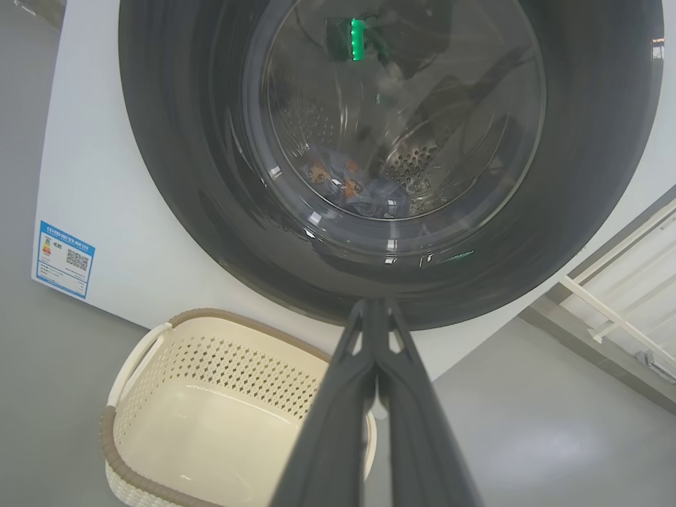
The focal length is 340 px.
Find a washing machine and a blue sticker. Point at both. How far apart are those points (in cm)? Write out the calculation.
Washing machine: at (450, 198), depth ≈ 40.9 cm
Blue sticker: at (65, 252), depth ≈ 41.4 cm
Difference in the image plane ≈ 48.9 cm
Depth difference = 41.4 - 40.9 = 0.5 cm
Distance = sqrt(difference in the image plane^2 + depth difference^2) = sqrt(48.9^2 + 0.5^2) = 48.9 cm
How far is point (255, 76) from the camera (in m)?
0.324
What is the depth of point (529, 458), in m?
0.832
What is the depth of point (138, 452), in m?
0.396
